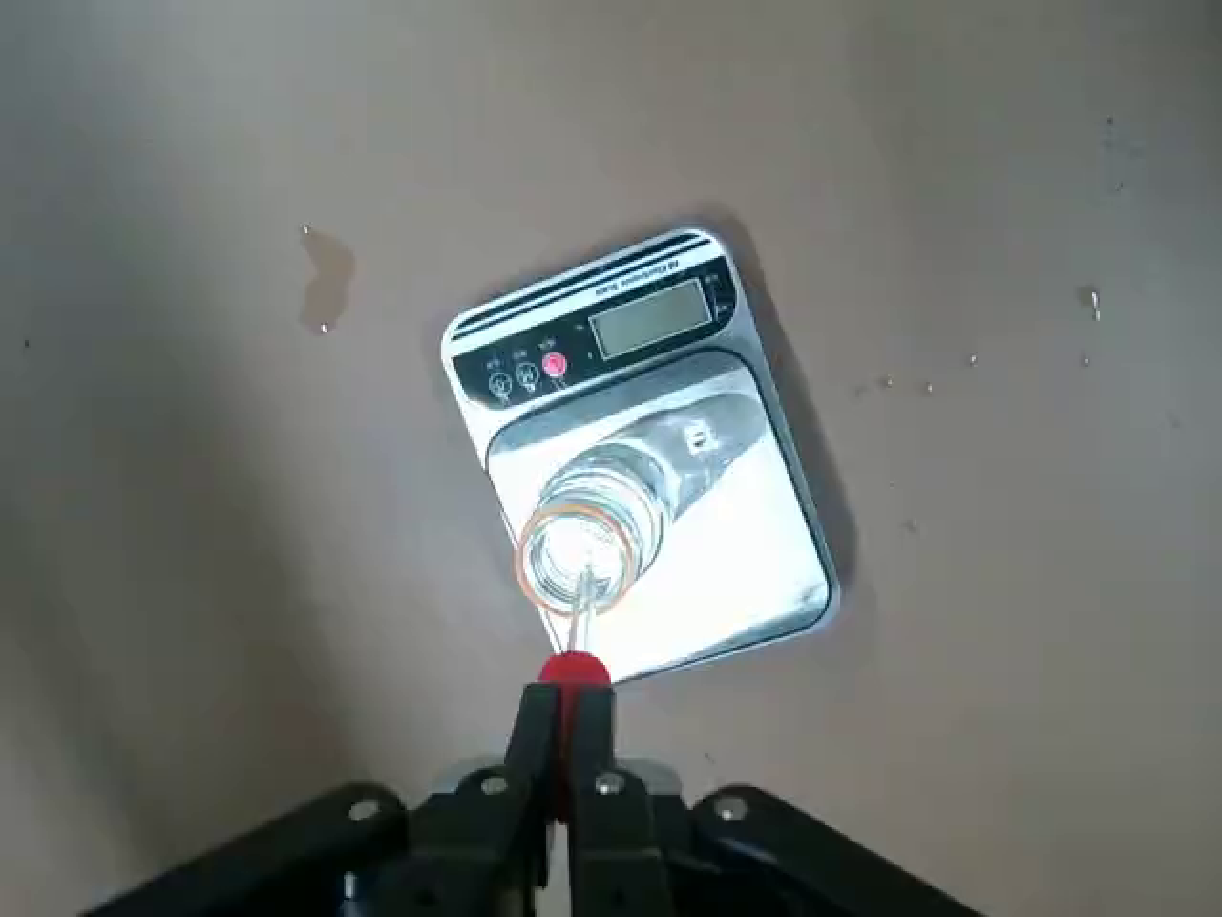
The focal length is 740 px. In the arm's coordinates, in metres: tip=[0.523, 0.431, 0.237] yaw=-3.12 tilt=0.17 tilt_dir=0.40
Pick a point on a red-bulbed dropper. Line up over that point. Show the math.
Red-bulbed dropper: at (573, 669)
Spot straight below the gripper: (639, 557)
Offset right in the picture ≈ -0.002 m
Offset up in the picture ≈ 0.009 m (as if seen from straight overhead; perspective puts the point's pixel below the landing spot)
Picture right, in the arm's axes = (cos(yaw), sin(yaw)) = (cos(-3.12), sin(-3.12)) = (-1.000, -0.022)
Picture up, in the arm's axes = (-sin(yaw), cos(yaw)) = (0.022, -1.000)
Move = offset right × picture right + offset up × picture up = -0.002 × (-1.000, -0.022) + 0.009 × (0.022, -1.000) = (0.002, -0.009) m
Target = tip + move = (0.523, 0.431) + (0.002, -0.009) = (0.525, 0.422) m
Length of the move = √(0.002² + (-0.009)²) = 0.009 m
Lined up already (within 0.02 m)? 0.009 < 0.02, so yes
